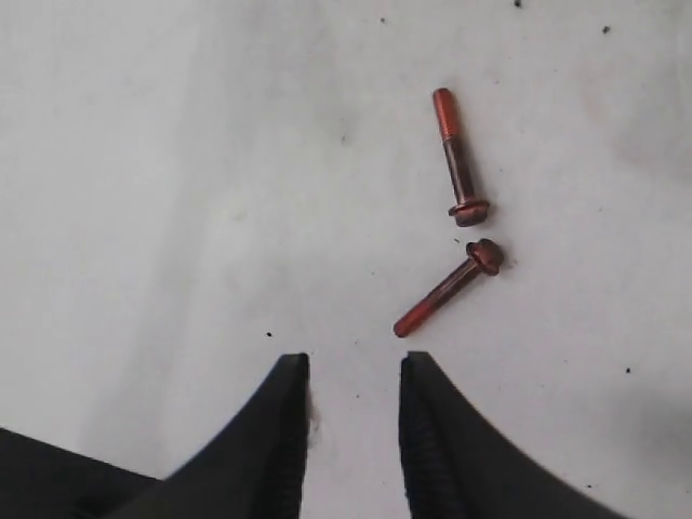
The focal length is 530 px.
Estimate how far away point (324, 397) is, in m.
0.318
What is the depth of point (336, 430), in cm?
31.4
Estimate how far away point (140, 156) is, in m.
0.411
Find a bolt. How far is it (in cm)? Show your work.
Pixel: (469, 211)
Opposite edges: (453, 96), (471, 225)
Apparent size = √((471 − 453)² + (225 − 96)²) = 130 px
Real size ≈ 6.9 cm
Depth = focal length × real size / apparent size = 530 × 6.9 / 130 = 28.1 cm
